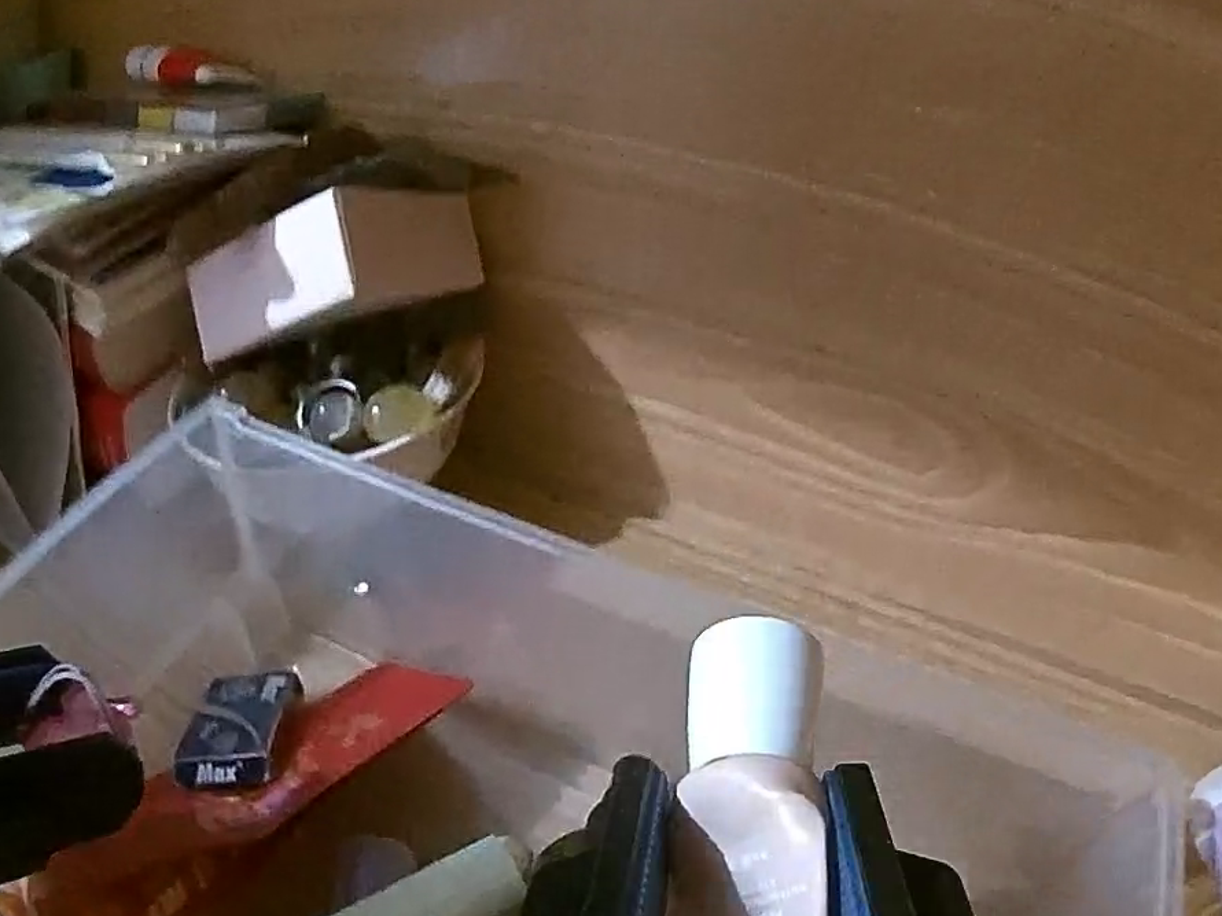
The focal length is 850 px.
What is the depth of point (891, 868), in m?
0.095
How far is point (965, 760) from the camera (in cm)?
18.0
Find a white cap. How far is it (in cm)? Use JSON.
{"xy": [753, 668], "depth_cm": 12.4}
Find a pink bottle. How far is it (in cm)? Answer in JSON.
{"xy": [753, 890], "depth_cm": 10.2}
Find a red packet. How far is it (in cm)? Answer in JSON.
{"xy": [113, 909], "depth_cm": 12.7}
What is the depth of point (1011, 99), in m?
0.187
